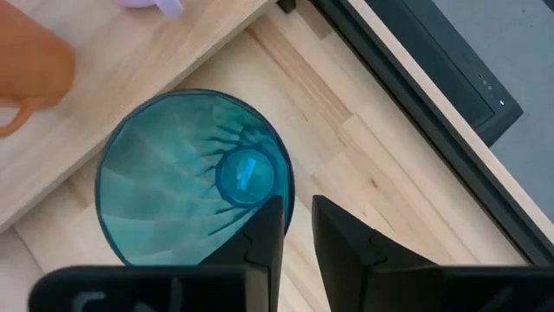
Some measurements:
**Which way sideways should the orange mug @ [37, 59] move so that it sits halfway across the photo horizontally?**
Right

**Hey, can you tell whether the gripper is left or right of the handle @ [28, 104] in this picture?**
Right

**Does the gripper overshoot the handle @ [28, 104] with its fingertips when it advances 0.07 m in its pointing direction?**
No

